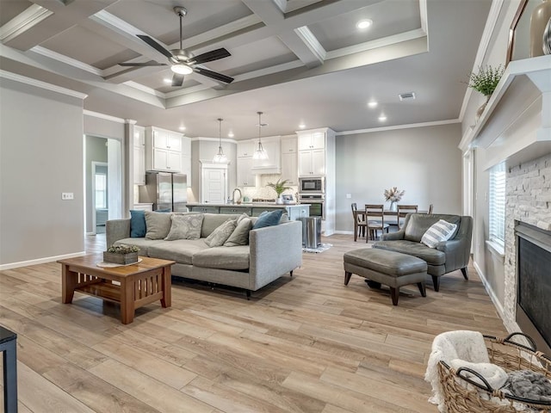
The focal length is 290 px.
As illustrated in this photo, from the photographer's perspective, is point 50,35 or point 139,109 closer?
point 50,35

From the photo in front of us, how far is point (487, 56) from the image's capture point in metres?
3.30

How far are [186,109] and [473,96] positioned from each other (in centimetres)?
501

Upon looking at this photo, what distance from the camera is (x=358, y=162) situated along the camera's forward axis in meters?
7.66

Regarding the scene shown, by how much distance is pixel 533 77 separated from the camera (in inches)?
43.5

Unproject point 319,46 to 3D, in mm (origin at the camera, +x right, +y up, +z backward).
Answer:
(578, 2082, -3748)

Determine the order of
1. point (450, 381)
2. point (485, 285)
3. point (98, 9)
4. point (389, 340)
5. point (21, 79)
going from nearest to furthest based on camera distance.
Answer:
point (450, 381) → point (389, 340) → point (98, 9) → point (485, 285) → point (21, 79)

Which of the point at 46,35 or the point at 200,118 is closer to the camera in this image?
the point at 46,35

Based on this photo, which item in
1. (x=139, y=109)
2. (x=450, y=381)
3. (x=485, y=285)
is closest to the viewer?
(x=450, y=381)

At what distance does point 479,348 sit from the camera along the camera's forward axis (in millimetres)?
1318

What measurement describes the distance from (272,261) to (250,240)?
443 millimetres

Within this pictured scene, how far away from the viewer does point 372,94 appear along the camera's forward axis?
15.9 ft

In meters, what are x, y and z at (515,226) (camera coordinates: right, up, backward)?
(1.76, -0.15, -2.11)

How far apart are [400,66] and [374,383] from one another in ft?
12.2

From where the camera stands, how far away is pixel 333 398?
1550 mm

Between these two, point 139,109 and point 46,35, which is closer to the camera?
point 46,35

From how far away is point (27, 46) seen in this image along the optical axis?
359 cm

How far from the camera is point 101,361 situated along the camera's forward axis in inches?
74.3

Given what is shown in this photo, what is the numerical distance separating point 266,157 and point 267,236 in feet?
10.6

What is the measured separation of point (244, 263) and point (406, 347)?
5.32 feet

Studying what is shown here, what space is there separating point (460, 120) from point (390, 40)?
3.98m

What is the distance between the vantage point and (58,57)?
405 cm

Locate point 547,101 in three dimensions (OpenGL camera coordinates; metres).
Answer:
(1.06, 0.41, -1.12)
